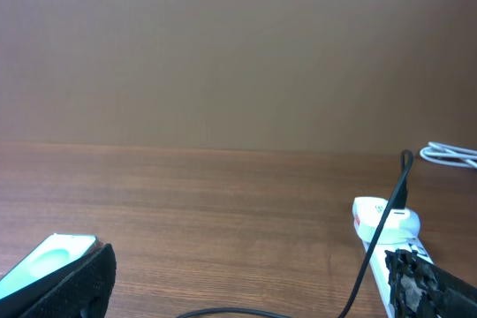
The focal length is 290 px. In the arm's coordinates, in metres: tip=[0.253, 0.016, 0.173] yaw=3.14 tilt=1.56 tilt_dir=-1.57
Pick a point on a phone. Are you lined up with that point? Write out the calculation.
Phone: at (63, 247)
Going straight down, the gripper lands: below the image
Offset right in the image ≈ -0.232 m
Offset up in the image ≈ 0.196 m
Image right, in the arm's axes = (cos(yaw), sin(yaw)) = (cos(3.14), sin(3.14)) = (-1.000, 0.002)
Image up, in the arm's axes = (-sin(yaw), cos(yaw)) = (-0.002, -1.000)
Move = offset right * image right + offset up * image up = -0.232 * (-1.000, 0.002) + 0.196 * (-0.002, -1.000) = (0.232, -0.196) m
Target = tip + move = (0.253, 0.016) + (0.232, -0.196) = (0.485, -0.180) m
Distance to move = sqrt(0.232^2 + (-0.196)^2) = 0.304 m
Lined up (within 0.02 m)? 0.304 >= 0.02, so no
